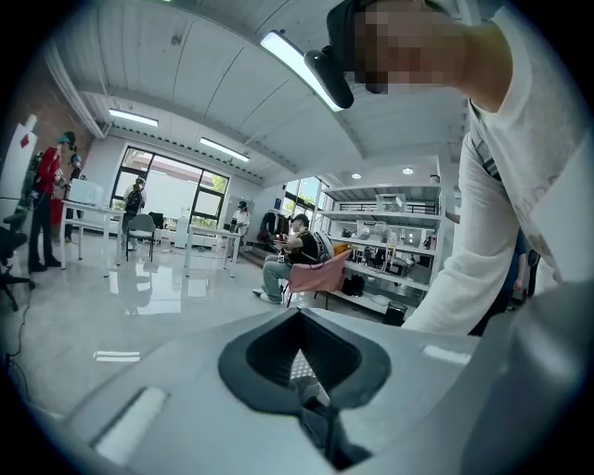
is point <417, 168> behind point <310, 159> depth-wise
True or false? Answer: true
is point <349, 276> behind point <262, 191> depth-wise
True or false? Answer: false
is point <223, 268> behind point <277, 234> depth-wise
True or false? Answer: false
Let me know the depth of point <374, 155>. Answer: 7.8 feet, roughly.
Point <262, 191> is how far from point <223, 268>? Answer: That's roughly 11.6 feet.
